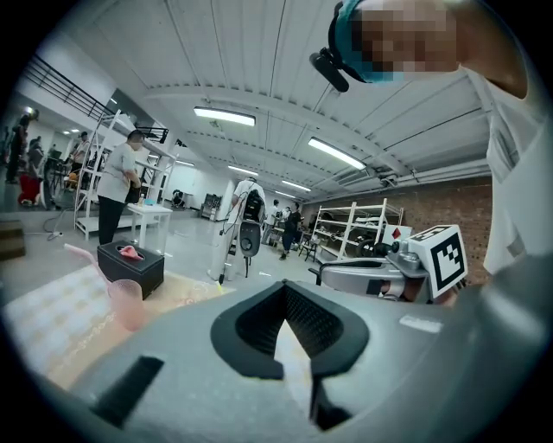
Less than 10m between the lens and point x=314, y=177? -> Yes.
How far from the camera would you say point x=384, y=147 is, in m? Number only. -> 1.91
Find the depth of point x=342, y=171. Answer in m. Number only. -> 3.47
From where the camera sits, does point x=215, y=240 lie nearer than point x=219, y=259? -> No.
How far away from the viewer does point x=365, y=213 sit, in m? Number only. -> 3.22
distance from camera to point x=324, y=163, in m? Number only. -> 3.49
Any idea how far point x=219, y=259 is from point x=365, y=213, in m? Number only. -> 3.62
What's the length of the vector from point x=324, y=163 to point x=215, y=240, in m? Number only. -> 3.71
